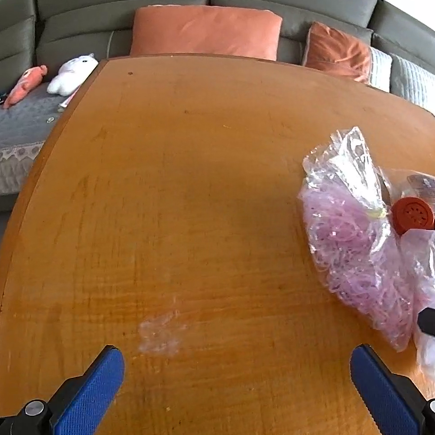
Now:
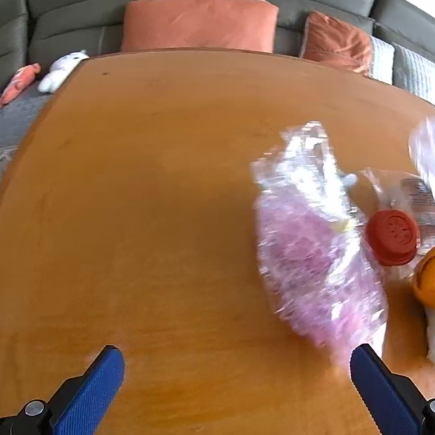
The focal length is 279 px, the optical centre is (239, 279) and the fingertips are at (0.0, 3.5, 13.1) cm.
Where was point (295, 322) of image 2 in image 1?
[342, 294]
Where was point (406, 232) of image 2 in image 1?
[424, 216]
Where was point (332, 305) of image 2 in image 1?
[373, 278]
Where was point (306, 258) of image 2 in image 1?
[348, 240]
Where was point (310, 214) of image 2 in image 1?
[349, 203]
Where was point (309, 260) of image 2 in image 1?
[351, 242]
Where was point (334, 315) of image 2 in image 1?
[376, 286]
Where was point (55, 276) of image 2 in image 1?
[100, 251]
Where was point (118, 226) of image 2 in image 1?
[162, 208]
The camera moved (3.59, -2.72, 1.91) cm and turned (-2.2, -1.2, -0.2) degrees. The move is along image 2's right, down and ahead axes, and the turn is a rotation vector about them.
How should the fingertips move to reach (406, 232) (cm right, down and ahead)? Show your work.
Same point in image 1: (424, 216)
Lens distortion: too large to triangulate
Depth by eye ≈ 17.0 cm
Right of the camera ≈ 11.9 cm
Down from the camera ≈ -3.3 cm
Offset = (right, down, depth) - fingertips = (11.9, -3.3, 17.0) - (0.0, 3.5, 13.1) = (11.9, -6.8, 3.9) cm
Between the fingers? no
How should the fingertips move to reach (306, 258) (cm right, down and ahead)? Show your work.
Same point in image 1: (348, 240)
Lens distortion: too large to triangulate
Depth by eye ≈ 16.9 cm
Right of the camera = (x - centre x) * depth / focal length = (306 - 239) * 16.9 / 279 = 4.1 cm
Down from the camera = (y - centre y) * depth / focal length = (258 - 279) * 16.9 / 279 = -1.3 cm
Offset = (right, down, depth) - fingertips = (4.1, -1.3, 16.9) - (0.0, 3.5, 13.1) = (4.1, -4.8, 3.8) cm
Between the fingers? no
